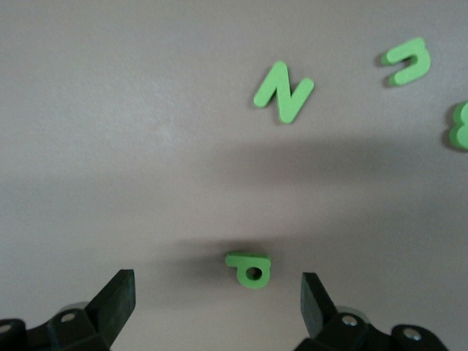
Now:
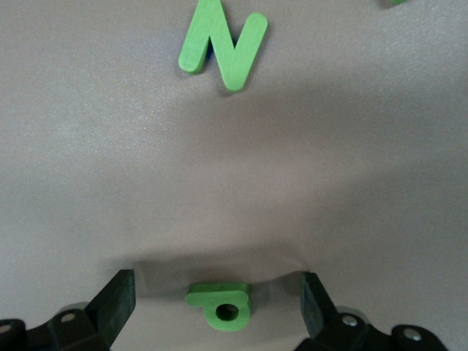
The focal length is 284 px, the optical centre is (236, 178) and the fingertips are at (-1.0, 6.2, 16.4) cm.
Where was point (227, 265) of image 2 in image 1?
[258, 241]
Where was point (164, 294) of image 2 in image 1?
[209, 256]
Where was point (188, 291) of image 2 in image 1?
[228, 254]
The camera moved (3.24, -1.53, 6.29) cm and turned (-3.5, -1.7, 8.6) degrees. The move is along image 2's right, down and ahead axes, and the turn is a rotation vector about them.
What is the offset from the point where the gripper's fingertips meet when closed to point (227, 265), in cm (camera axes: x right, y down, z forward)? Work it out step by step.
Match in image 1: (258, 241)
Lens distortion: small
Without the rotation = (258, 241) rotated by (3.5, 1.7, -8.6) degrees = (274, 219)
Parallax in x = 274 - 227 = 47 px
Pixels from centre = 274 - 236 = 38 px
Depth = (focal length * move right - pixels from centre * move ahead) / parallax = (284 * 3.24 - 38 * 6.29) / 47 = (920.16 - 239.02) / 47 = 681.14 / 47 = 14.5 cm
Right of the camera = (x - centre x) * depth / focal length = (227 - 236) * 14.5 / 284 = -0.5 cm
Down from the camera = (y - centre y) * depth / focal length = (265 - 178) * 14.5 / 284 = 4.4 cm
Offset = (right, down, depth) - fingertips = (-0.5, 4.4, 14.5) - (-1.0, 6.2, 16.4) = (0.5, -1.8, -1.9) cm
Would the fingertips close on that exact spot? no
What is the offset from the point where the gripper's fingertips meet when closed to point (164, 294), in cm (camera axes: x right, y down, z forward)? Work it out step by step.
Match in image 1: (209, 256)
Lens distortion: small
Without the rotation = (209, 256) rotated by (3.5, 1.7, -8.6) degrees = (228, 240)
Parallax in x = 228 - 164 = 64 px
Pixels from centre = 228 - 236 = -8 px
Depth = (focal length * move right - pixels from centre * move ahead) / parallax = (284 * 3.24 - (-8) * 6.29) / 64 = (920.16 - (-50.32)) / 64 = 970.48 / 64 = 15.2 cm
Right of the camera = (x - centre x) * depth / focal length = (164 - 236) * 15.2 / 284 = -3.9 cm
Down from the camera = (y - centre y) * depth / focal length = (294 - 178) * 15.2 / 284 = 6.2 cm
Offset = (right, down, depth) - fingertips = (-3.9, 6.2, 15.2) - (-1.0, 6.2, 16.4) = (-2.9, 0.0, -1.2) cm
Would the fingertips close on that exact spot? maybe
